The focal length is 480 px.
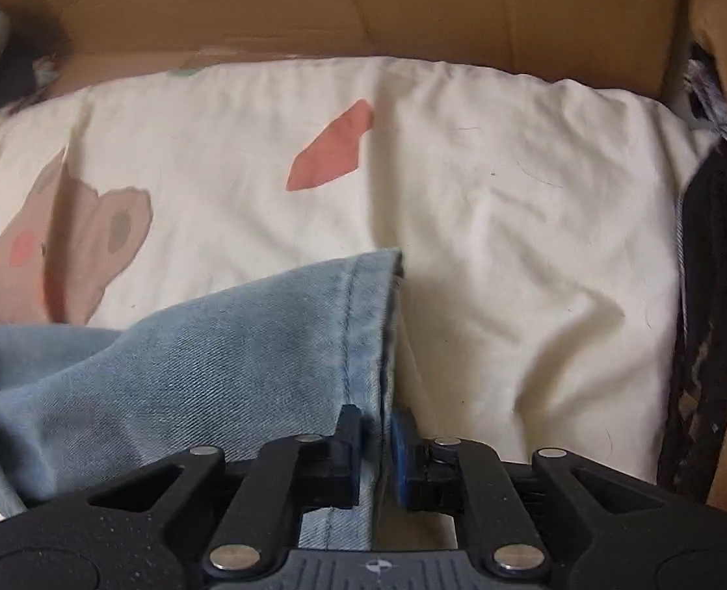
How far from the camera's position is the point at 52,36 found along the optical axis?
0.572 metres

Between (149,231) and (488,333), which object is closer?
(488,333)

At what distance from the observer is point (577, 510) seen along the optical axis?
66mm

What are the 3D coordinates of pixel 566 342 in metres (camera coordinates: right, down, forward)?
(0.089, 0.021, 0.198)

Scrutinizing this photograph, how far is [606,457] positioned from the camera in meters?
0.170

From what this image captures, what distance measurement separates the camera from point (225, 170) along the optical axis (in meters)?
0.304

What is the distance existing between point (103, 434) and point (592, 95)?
327mm

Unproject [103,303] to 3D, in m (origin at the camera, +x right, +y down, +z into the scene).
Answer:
(-0.164, 0.005, 0.273)

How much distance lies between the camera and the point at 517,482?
0.086 meters

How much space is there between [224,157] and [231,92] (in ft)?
0.259

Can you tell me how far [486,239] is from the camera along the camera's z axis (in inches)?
9.19

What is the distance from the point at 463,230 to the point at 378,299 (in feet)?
0.289

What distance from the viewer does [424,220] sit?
247mm

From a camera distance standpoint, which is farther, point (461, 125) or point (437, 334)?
point (461, 125)

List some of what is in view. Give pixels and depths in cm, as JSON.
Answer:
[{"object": "cream bear-print sheet", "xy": [517, 201], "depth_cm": 24.0}]

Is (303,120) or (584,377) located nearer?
(584,377)

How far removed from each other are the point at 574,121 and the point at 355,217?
0.472 ft

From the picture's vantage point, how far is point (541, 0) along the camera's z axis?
26.0cm
